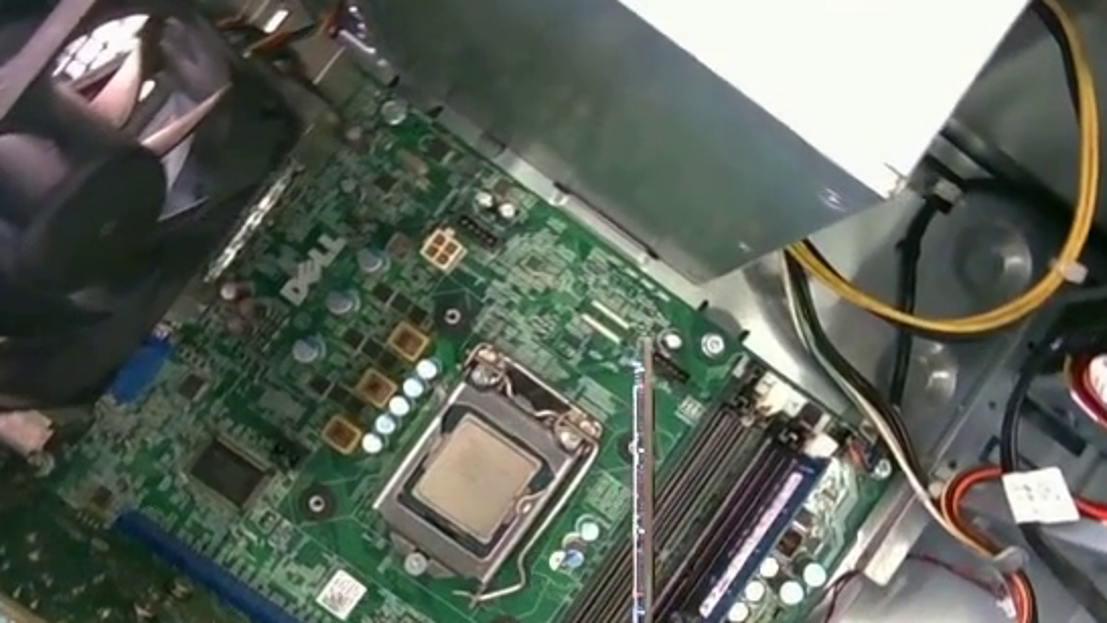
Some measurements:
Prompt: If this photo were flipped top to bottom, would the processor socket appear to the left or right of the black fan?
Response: right

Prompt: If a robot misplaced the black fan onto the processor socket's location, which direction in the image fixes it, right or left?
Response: left

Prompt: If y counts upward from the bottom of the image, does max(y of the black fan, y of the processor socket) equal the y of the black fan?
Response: yes

